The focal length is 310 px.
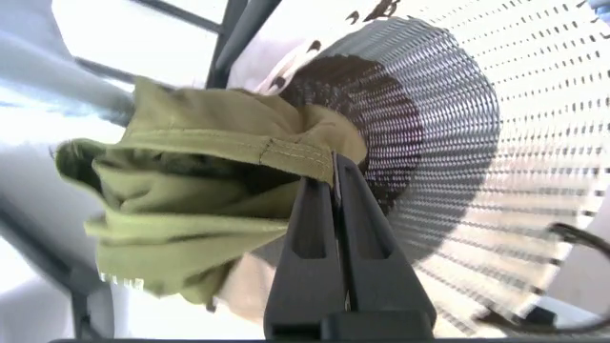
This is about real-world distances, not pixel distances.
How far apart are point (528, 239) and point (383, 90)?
37.3 cm

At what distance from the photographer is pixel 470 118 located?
1.735 feet

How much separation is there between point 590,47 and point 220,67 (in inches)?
21.82

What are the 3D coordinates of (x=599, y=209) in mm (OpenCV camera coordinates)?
(311, 40, 317)

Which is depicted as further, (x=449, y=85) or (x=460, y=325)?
(x=449, y=85)

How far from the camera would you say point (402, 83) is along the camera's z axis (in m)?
0.571

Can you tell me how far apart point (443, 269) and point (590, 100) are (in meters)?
0.292

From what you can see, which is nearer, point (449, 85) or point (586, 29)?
point (586, 29)

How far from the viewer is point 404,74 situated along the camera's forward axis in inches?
21.51

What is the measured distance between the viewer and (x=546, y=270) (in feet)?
0.979

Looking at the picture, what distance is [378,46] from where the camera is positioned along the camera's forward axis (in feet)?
1.577

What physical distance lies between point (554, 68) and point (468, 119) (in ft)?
0.474

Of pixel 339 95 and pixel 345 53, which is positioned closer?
pixel 345 53

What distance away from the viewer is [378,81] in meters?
0.595

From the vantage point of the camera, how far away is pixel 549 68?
1.333ft

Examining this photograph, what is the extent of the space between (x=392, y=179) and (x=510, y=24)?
1.122ft

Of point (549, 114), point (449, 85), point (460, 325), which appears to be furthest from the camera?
point (449, 85)

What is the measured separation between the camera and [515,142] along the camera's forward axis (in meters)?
0.458

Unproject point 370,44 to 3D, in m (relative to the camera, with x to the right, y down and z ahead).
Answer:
(0.106, -0.198, 0.478)

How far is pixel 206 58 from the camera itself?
1.960 ft

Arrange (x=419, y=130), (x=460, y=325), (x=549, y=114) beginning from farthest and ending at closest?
(x=419, y=130), (x=549, y=114), (x=460, y=325)

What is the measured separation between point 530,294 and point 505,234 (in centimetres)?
9.2

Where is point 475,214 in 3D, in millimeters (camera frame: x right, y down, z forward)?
(242, 61, 427)
